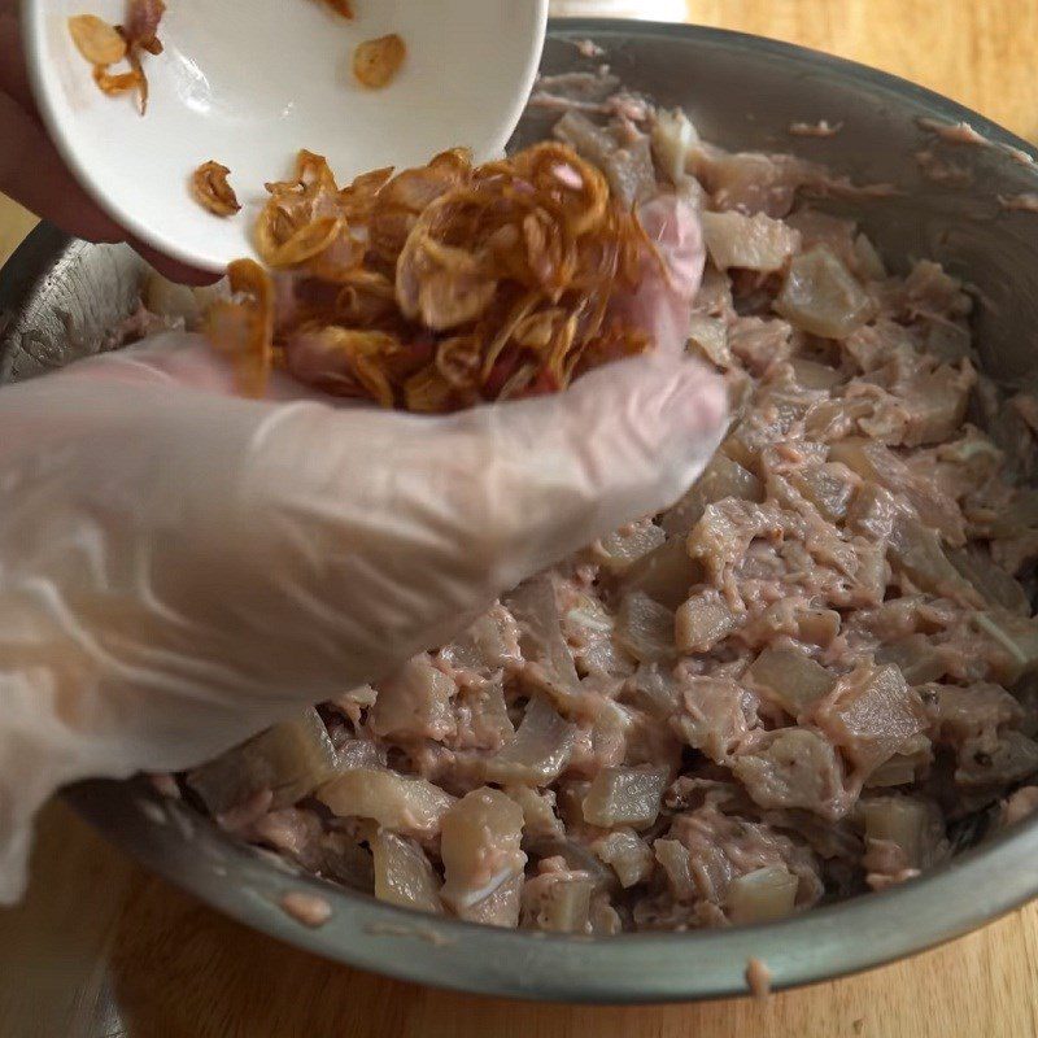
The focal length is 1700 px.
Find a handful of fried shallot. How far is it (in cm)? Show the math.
Position in the image: (434, 279)
Opposite edges: (212, 310), (655, 260)
Size in the image = √((655 - 212)² + (310 - 260)²) = 446 px
Actual size ≈ 9.0 cm
Distance = focal length × actual size / size in the image = 1700 × 9.0 / 446 = 34.3 cm
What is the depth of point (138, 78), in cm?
35.9
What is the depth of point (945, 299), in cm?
43.2
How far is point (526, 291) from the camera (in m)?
0.34
